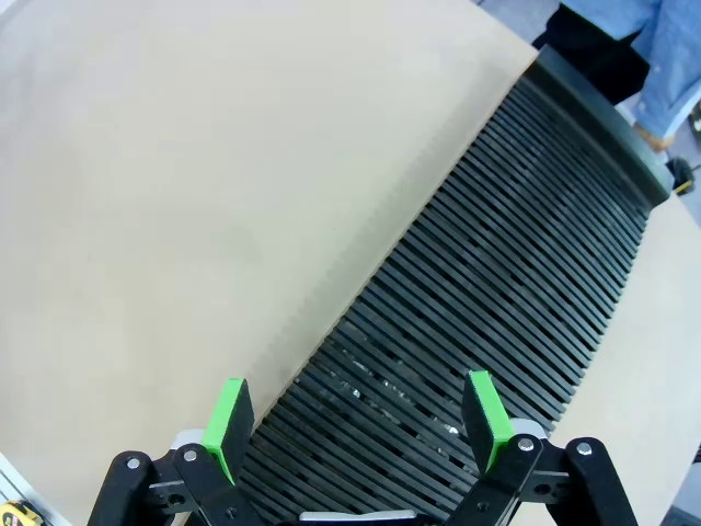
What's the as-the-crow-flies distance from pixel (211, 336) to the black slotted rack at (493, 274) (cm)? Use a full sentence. The distance separating pixel (211, 336) and the black slotted rack at (493, 274) is roughly 19.3 cm.
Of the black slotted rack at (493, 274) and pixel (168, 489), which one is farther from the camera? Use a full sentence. Checking pixel (168, 489) against the black slotted rack at (493, 274), the farther from the camera turns out to be the black slotted rack at (493, 274).
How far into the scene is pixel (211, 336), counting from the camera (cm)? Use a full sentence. Measured from the camera, pixel (211, 336) is 24.6 cm away.
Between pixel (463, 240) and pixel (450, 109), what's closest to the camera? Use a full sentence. Looking at pixel (463, 240) and pixel (450, 109), the camera sits closer to pixel (463, 240).
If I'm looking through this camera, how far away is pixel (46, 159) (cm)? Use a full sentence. Looking through the camera, pixel (46, 159) is about 24.3 cm away.
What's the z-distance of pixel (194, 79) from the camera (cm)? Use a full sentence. The depth of pixel (194, 79) is 27.2 cm.
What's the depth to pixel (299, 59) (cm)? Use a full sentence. The camera is separated from pixel (299, 59) by 28.7 cm.
